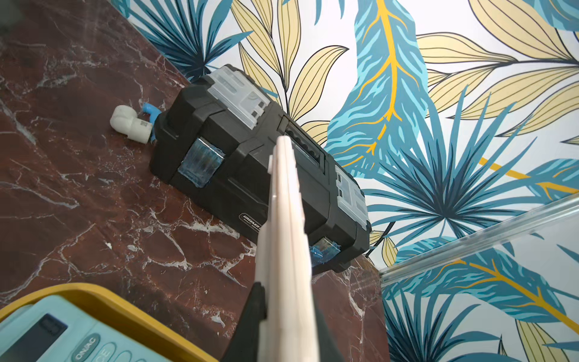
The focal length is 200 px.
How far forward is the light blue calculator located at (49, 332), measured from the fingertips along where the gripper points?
0.024 m

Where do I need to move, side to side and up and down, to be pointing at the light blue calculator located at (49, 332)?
left by 0.177 m and down by 0.077 m

